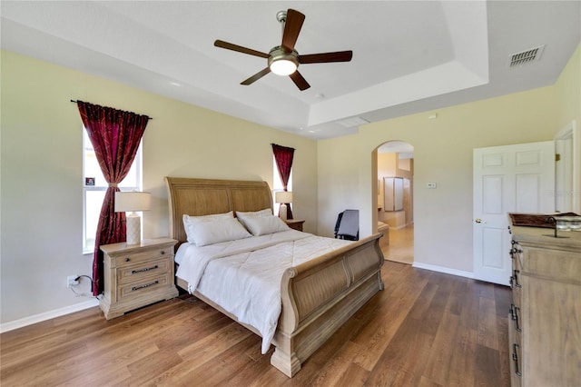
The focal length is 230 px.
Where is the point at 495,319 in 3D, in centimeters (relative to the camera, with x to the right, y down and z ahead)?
(221, 136, 247)

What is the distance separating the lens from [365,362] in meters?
1.86

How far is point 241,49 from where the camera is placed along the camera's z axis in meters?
2.04

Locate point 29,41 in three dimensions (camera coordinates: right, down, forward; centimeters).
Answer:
(-249, -145, 218)

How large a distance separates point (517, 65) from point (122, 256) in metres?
5.03

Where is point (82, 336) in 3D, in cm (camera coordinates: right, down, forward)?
(-201, 138, 221)

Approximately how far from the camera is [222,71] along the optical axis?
10.7 feet

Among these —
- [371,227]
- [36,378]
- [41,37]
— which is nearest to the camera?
[36,378]

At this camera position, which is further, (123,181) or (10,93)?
(123,181)

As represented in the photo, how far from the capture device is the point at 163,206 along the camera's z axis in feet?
11.1

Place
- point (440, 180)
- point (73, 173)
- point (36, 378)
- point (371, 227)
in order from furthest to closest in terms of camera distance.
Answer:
point (371, 227) > point (440, 180) > point (73, 173) > point (36, 378)

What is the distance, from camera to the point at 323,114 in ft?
15.2

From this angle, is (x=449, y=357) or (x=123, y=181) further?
(x=123, y=181)

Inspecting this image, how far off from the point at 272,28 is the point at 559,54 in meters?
3.04

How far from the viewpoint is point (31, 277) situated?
2.42 meters

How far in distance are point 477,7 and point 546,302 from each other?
2.38 m

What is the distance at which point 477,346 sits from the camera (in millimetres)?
2043

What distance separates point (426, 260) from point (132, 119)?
16.9 ft

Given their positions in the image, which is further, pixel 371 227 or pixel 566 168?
pixel 371 227

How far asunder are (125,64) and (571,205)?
5103mm

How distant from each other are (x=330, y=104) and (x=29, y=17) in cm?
396

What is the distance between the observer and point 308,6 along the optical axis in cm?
223

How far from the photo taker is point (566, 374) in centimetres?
114
